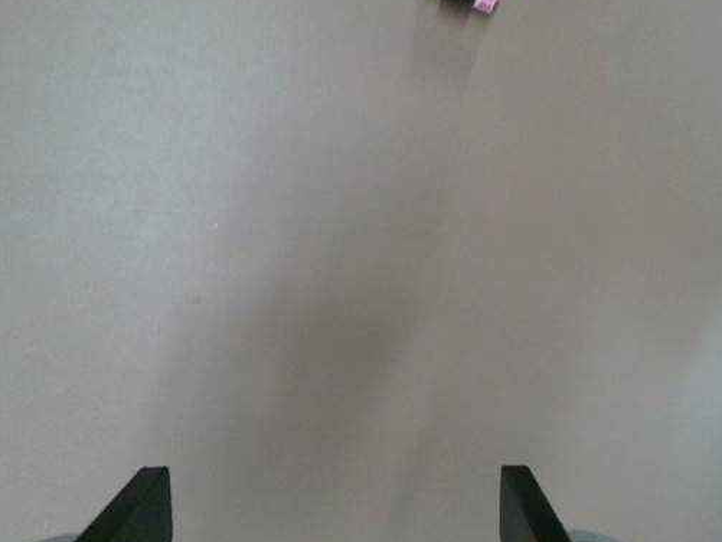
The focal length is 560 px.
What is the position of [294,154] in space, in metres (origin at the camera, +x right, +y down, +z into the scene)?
(-0.043, -0.075, 0.362)

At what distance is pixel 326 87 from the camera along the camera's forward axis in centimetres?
36.3

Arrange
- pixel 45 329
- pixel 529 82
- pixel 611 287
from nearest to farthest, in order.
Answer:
pixel 45 329, pixel 529 82, pixel 611 287

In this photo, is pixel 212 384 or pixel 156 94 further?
pixel 212 384

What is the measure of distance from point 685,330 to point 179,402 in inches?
15.24

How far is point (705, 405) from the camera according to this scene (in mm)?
452

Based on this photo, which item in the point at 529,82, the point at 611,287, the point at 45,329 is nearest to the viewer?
the point at 45,329

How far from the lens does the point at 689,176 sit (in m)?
0.43

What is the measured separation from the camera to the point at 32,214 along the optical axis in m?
0.33

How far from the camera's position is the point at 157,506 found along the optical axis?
0.475ft

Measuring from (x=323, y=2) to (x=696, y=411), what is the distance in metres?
0.43

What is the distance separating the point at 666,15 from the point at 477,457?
363 millimetres

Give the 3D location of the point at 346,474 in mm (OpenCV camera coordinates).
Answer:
(-10, 141, 388)

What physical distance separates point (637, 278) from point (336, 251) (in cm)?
23.8

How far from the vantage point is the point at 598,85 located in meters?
0.41

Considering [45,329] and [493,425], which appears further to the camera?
[493,425]

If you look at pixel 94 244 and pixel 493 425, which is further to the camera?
pixel 493 425

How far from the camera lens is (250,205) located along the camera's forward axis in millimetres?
359

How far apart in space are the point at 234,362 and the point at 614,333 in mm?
285

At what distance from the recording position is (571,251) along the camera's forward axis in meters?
0.41

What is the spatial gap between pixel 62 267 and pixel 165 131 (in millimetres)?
102

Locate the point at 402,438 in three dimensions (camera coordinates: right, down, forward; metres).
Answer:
(0.030, 0.119, 0.395)

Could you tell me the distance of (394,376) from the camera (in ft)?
1.28
